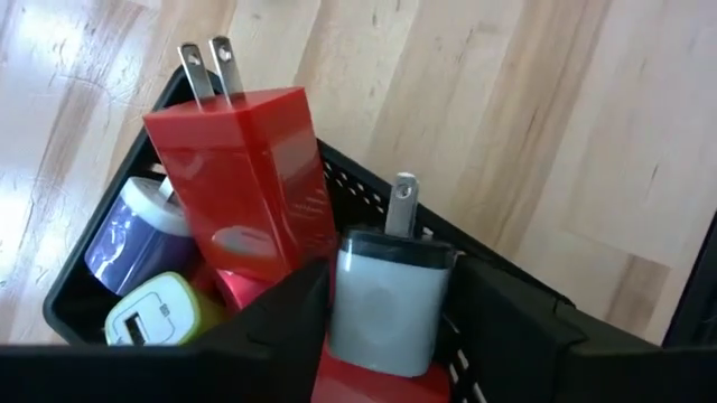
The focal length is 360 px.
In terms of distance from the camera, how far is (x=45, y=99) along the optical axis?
20.5 cm

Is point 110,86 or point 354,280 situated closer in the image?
point 354,280

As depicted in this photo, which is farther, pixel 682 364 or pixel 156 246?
pixel 156 246

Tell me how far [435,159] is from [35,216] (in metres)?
0.23

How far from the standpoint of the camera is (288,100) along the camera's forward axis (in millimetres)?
96

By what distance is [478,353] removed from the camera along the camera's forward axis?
0.09 m

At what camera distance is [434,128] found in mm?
166

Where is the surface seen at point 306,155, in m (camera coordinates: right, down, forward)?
(-0.016, -0.014, 0.102)

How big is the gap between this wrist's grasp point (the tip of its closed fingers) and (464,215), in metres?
0.07

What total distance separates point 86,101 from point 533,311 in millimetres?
241

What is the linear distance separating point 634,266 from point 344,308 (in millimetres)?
133

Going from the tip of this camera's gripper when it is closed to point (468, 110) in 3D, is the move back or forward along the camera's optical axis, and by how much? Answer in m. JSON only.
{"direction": "forward", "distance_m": 0.053}

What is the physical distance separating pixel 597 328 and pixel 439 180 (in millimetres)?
106

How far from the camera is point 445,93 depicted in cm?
16.5

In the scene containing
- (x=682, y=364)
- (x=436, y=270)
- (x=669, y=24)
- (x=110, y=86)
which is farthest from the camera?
(x=110, y=86)

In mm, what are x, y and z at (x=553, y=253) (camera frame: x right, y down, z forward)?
(83, 21, 156)

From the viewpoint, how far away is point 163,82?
0.19m

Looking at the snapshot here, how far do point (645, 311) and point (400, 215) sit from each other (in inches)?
5.04

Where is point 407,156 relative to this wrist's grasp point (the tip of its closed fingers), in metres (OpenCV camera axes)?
(0.011, -0.042, 0.058)

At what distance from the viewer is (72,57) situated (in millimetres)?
203

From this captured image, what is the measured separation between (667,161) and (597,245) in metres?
0.04

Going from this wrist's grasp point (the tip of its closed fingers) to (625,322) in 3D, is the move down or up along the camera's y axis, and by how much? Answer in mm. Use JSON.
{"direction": "down", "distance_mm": 30}

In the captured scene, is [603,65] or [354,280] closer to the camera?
[354,280]

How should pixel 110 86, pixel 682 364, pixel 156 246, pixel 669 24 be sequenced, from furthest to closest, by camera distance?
pixel 110 86
pixel 669 24
pixel 156 246
pixel 682 364

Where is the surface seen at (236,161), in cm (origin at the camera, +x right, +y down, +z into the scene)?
(-3.1, -1.1, 9.0)

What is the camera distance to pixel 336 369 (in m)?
0.10

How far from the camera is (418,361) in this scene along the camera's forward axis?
8.8cm
